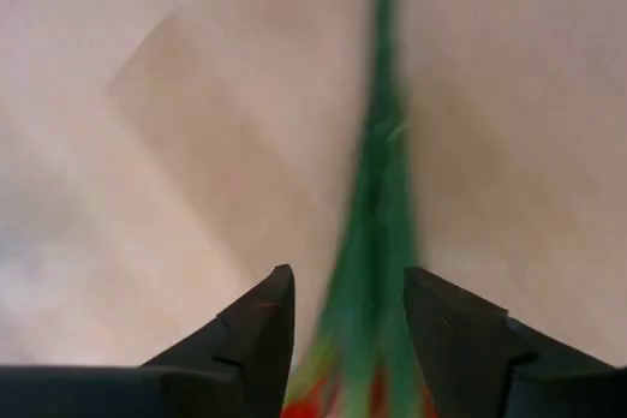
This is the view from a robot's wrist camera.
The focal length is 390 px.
Query: Question for the scene: gripper goes 5.5cm ahead in its facing direction — is the green stalk seen at <371, 240> still beyond it?
Result: No
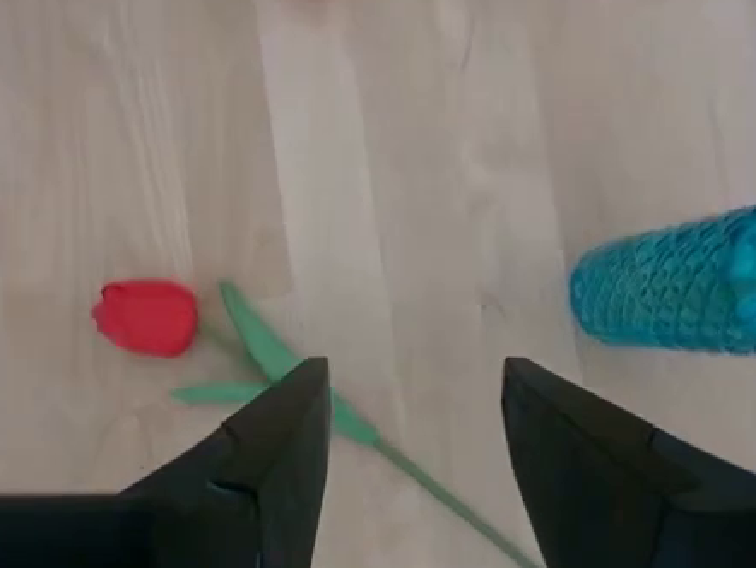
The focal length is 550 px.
Query: Question for the scene: gripper goes 28cm ahead in its facing direction — is the red rosebud seen at <146, 315> still beyond it?
Result: No
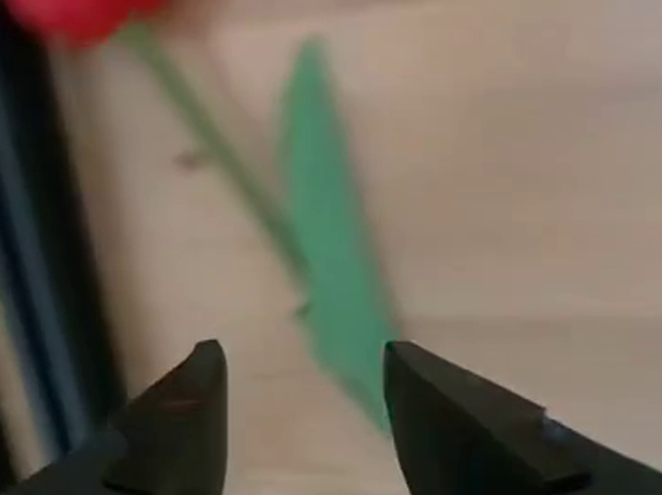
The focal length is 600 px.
Query: Question for the scene: gripper goes 2.9cm ahead in its facing direction — is the dark frame rail seen at <8, 241> still beyond it?
Result: Yes
